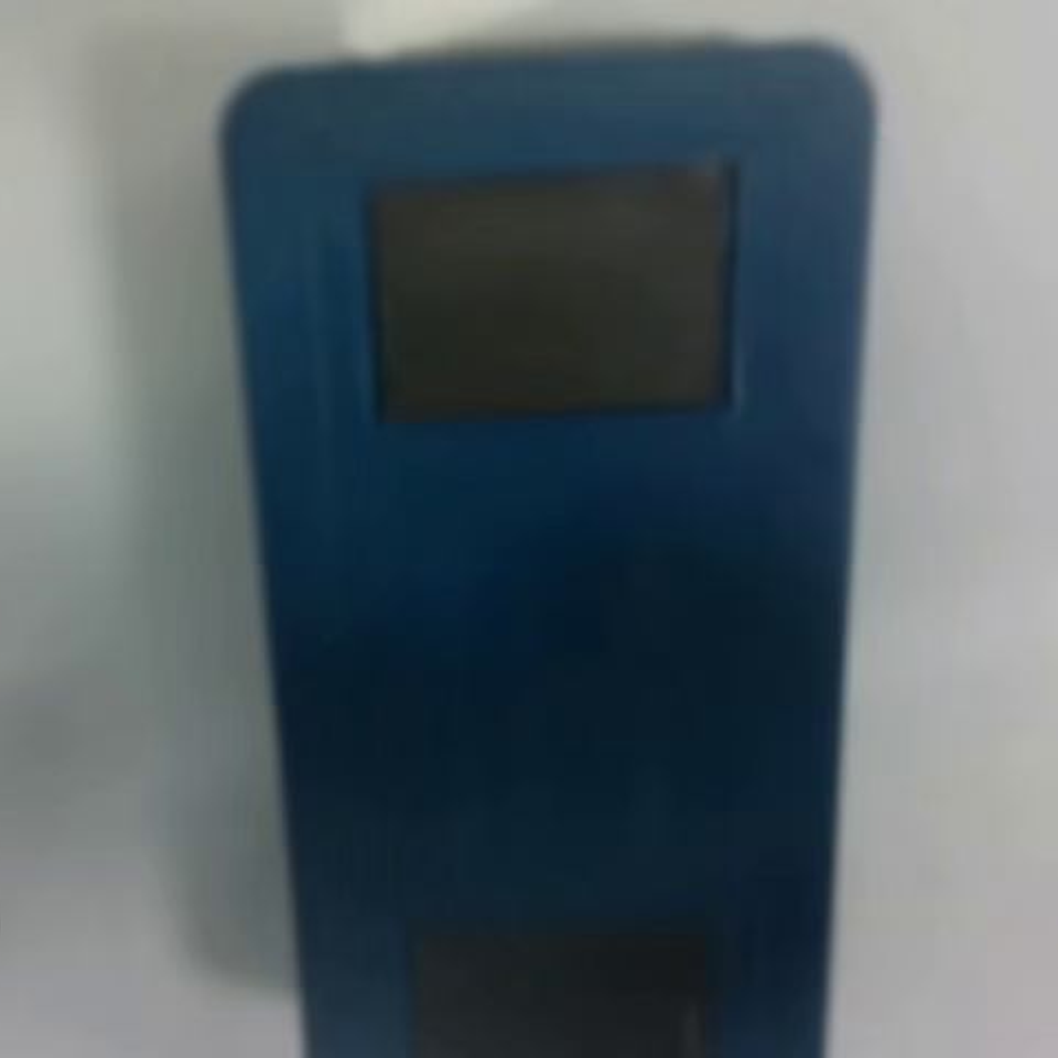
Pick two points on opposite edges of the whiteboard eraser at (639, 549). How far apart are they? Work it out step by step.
Physical span ≈ 5.4 cm
Endpoints: (261, 549), (851, 549)
Span in pixels = 851 - 261 = 590 px
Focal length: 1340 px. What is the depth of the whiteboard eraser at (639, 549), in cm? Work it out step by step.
Depth = focal length · physical span / span in pixels = 1340 · 5.4 / 590 = 12.3 cm
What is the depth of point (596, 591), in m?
0.124
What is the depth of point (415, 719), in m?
0.128
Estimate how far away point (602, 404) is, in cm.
11.9
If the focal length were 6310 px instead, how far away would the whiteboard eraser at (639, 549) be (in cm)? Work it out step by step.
Depth = focal length · physical span / span in pixels = 6310 · 5.4 / 590 = 57.8 cm
